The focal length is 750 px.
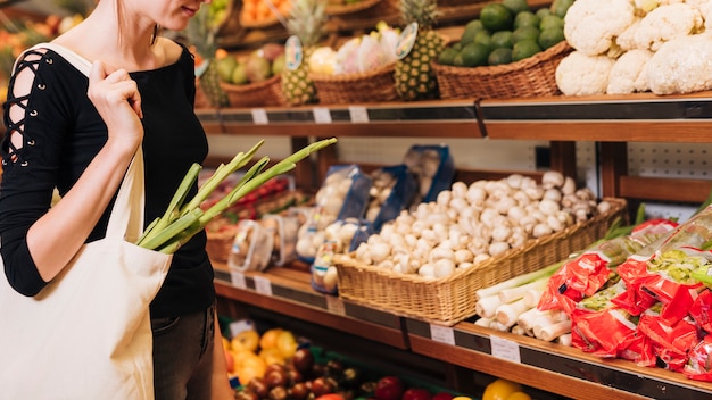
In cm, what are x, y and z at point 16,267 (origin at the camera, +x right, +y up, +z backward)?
(-55, -11, -120)

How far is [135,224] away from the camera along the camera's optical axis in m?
1.28

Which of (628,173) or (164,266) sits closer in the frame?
(164,266)

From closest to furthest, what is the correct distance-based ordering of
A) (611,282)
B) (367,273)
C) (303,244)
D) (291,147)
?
(611,282), (367,273), (303,244), (291,147)

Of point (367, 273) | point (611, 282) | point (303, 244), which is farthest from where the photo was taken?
point (303, 244)

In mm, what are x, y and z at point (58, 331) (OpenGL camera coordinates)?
(-486, -215, -1221)

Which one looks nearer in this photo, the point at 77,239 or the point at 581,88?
the point at 77,239

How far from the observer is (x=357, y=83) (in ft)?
8.79

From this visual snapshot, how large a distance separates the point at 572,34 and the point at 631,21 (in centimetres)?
16

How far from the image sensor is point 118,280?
1.22 metres

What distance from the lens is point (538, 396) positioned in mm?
2420

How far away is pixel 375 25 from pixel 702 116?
5.61ft

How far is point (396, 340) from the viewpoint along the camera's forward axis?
7.59ft

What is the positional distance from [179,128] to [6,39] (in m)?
5.07

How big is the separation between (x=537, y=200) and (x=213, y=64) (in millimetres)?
1773

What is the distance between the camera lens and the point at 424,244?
239cm

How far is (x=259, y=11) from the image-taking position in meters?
3.72

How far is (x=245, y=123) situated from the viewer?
3.28 meters

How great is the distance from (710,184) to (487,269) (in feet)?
2.51

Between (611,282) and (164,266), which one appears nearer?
(164,266)

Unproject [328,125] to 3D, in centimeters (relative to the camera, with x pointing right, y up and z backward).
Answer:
(-11, 28, -285)

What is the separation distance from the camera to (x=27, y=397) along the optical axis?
3.98 ft

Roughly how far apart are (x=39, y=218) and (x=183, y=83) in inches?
21.9
